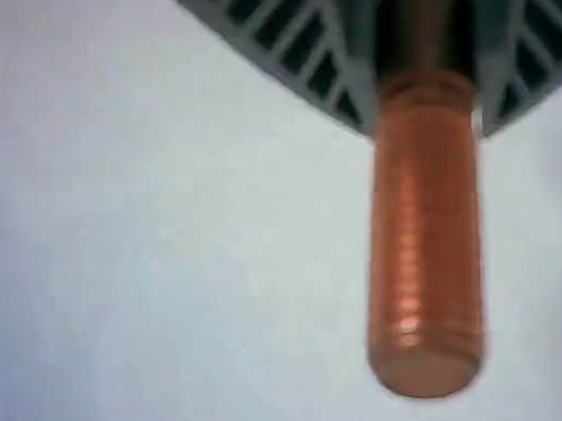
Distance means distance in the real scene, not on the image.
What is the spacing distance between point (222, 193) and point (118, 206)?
3.5cm

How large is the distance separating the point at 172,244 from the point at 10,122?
64mm

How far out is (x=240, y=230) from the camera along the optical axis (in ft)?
0.574

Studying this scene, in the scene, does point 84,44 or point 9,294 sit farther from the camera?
point 9,294

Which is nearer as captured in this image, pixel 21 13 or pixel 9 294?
pixel 21 13

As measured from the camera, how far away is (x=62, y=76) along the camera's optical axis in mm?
139

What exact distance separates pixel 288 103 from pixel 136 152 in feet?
0.164

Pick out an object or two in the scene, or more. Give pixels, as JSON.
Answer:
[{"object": "copper bolt", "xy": [426, 261]}]

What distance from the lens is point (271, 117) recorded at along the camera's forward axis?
0.150 m

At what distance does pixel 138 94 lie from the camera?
0.143 m

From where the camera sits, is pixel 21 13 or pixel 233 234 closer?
pixel 21 13

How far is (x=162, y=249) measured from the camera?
178mm

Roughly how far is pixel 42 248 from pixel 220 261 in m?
0.062

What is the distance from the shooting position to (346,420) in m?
0.226

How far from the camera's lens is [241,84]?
0.470ft

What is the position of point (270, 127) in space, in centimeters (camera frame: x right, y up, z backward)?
(-0.3, 2.6, -15.2)

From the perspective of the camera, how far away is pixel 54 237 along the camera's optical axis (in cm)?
17.2

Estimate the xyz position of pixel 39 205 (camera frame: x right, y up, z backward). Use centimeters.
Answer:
(-8.0, 0.2, -16.4)
